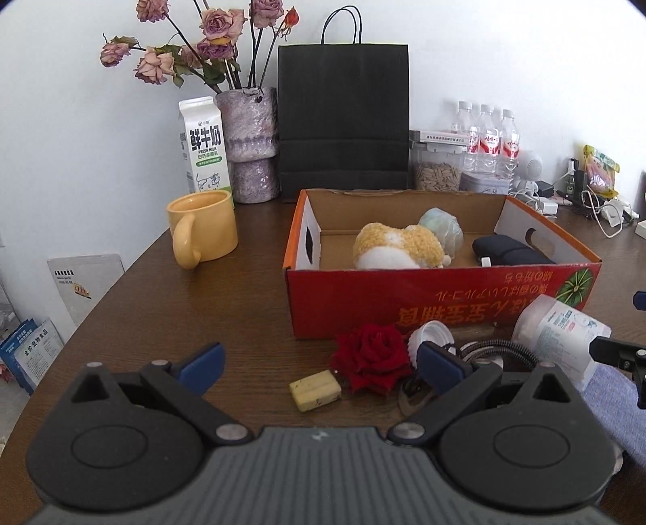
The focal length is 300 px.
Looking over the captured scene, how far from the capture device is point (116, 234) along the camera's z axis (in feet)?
2.462

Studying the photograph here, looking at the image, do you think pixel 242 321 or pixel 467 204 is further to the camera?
pixel 467 204

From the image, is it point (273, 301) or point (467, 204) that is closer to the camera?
point (273, 301)

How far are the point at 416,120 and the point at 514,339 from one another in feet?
1.882

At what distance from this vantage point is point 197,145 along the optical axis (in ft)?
1.571

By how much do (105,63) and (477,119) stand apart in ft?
2.673

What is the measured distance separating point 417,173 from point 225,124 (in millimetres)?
394

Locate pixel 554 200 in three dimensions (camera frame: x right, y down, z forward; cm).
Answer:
(63.0, -18.6, 61.8)

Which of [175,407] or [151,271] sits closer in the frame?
[175,407]

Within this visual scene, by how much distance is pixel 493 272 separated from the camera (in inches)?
8.43

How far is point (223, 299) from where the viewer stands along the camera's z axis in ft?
1.032

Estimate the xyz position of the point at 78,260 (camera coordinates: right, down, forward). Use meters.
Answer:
(-0.836, -0.033, 0.790)

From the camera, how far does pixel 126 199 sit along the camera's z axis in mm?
699

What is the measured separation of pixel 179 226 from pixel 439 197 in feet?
1.164

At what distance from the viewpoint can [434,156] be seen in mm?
540

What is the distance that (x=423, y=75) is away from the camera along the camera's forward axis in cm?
55.5

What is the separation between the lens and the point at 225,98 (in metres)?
0.484
